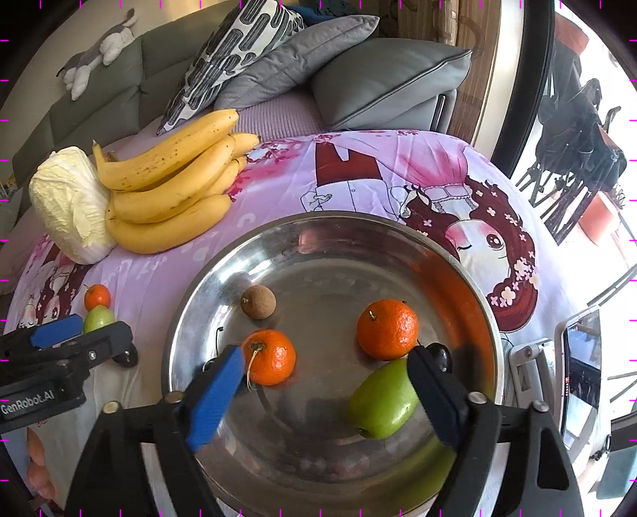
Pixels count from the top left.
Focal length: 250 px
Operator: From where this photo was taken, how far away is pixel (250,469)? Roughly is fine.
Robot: It's about 0.12 m away.
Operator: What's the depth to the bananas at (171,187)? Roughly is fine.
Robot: The bananas at (171,187) sits about 0.21 m away.
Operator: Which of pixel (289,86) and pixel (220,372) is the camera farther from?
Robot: Pixel (289,86) is further.
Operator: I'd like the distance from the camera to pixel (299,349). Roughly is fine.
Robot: Roughly 0.18 m from the viewpoint.
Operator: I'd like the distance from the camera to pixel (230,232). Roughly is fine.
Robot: Roughly 0.24 m.
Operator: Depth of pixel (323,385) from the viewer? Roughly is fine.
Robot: Somewhere near 0.16 m.
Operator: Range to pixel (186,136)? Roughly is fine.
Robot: Depth: 0.19 m.
